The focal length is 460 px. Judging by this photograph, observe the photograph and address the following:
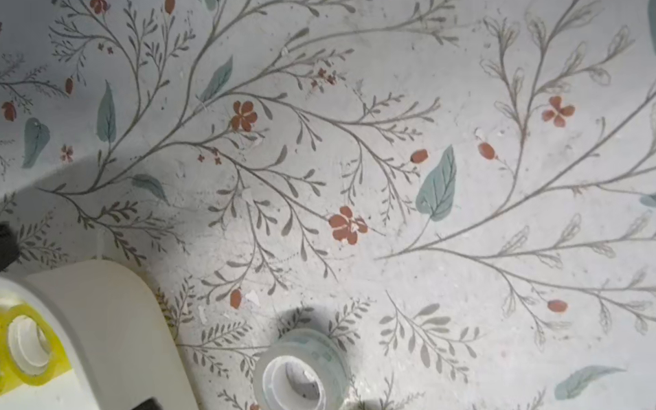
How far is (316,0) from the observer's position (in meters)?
0.219

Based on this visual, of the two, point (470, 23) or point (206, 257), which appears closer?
point (470, 23)

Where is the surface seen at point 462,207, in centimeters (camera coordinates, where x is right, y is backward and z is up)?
(6.3, -20.6, -0.1)

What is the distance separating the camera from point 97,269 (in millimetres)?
280

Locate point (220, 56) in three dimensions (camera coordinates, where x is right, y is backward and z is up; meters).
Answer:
(-0.054, -0.247, 0.072)

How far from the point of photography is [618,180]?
0.176 meters

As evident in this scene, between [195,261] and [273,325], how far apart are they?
0.187 feet

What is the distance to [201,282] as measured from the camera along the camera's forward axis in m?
0.279

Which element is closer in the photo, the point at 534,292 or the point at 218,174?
the point at 534,292

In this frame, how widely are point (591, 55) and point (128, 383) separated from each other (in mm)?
256

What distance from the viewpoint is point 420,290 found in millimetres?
223

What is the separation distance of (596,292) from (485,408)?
0.076 metres

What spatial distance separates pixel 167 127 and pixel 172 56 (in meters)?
0.036

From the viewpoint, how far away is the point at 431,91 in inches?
8.00

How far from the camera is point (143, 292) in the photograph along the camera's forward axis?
28.9cm

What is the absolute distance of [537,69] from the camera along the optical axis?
0.597ft

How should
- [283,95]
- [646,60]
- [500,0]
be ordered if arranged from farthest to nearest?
[283,95] > [500,0] > [646,60]

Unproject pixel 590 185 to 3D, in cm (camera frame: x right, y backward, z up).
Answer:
(11.1, -18.1, 0.8)

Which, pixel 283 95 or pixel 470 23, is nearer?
pixel 470 23

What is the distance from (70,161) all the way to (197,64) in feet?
0.355

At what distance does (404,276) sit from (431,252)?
0.72 inches

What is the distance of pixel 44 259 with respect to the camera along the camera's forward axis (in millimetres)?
330

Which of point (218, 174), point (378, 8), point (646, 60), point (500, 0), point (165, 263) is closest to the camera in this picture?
point (646, 60)
